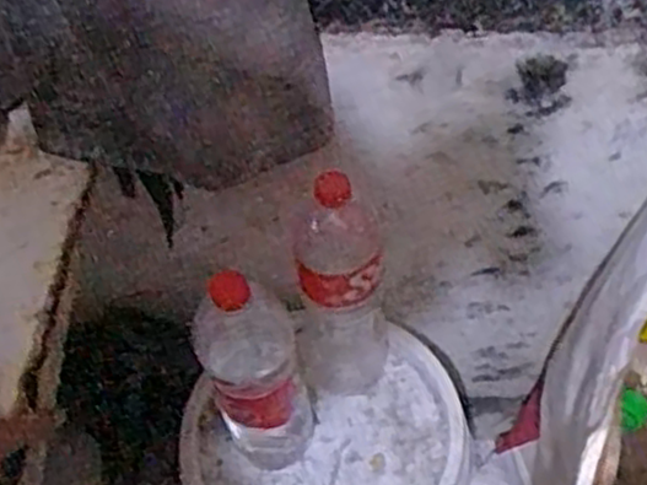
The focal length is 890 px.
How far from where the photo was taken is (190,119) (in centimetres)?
77.1

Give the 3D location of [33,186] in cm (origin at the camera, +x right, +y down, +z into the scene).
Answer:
(-24.6, -4.8, 76.4)

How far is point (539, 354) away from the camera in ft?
3.85

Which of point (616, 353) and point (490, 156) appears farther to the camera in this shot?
point (490, 156)

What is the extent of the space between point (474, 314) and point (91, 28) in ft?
1.96

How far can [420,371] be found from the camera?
1024 mm

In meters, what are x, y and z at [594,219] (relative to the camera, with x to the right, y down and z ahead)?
(0.283, -0.024, 0.928)

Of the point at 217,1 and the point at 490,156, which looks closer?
the point at 217,1

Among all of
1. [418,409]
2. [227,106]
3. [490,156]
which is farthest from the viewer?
[418,409]

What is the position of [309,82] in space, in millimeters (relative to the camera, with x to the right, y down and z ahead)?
(-11, -135, 760)

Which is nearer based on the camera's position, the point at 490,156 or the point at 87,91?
the point at 87,91

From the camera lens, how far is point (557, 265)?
1.00 meters

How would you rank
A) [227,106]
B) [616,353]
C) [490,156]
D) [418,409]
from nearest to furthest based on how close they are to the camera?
[616,353] < [227,106] < [490,156] < [418,409]

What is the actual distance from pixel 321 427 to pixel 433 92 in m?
0.41

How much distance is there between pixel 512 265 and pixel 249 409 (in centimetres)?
34.8

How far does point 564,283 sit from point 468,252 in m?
0.13

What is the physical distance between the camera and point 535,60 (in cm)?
75.4

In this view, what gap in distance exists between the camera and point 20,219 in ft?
2.42

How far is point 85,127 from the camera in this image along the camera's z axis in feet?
2.52

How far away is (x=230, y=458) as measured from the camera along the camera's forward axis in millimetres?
982

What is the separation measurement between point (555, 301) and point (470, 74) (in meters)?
0.40

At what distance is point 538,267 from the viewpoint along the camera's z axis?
1.00 meters

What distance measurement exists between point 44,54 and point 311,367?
1.488 feet
